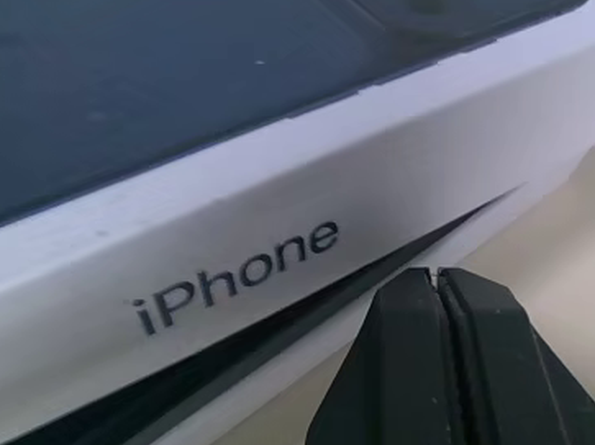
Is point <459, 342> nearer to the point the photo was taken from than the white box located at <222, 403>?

yes

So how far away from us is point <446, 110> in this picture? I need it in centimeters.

approx. 9.0 cm

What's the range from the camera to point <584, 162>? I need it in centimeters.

approx. 14.9 cm

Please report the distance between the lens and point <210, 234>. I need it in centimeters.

approx. 8.2 cm

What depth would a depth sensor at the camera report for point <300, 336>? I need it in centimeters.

approx. 10.9 cm

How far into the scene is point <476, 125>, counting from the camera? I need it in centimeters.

approx. 9.5 cm

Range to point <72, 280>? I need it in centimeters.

approx. 7.6 cm

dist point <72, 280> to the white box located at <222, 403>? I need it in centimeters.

approx. 4.0 cm

